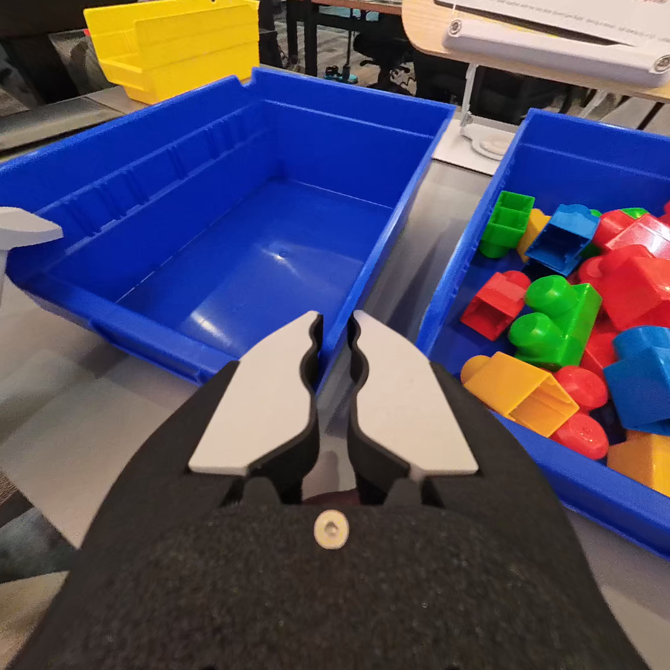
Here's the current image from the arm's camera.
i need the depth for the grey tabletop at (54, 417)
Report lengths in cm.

18.1

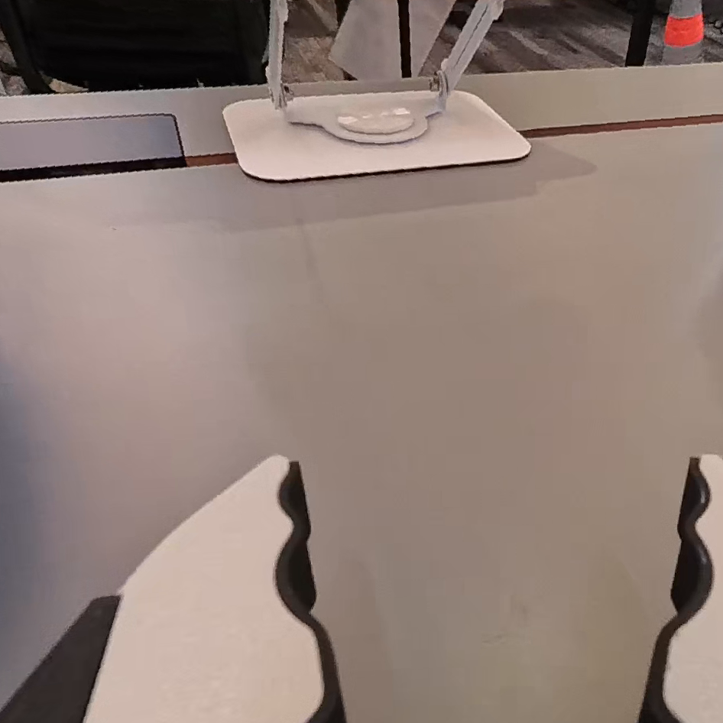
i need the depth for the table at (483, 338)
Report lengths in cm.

33.2

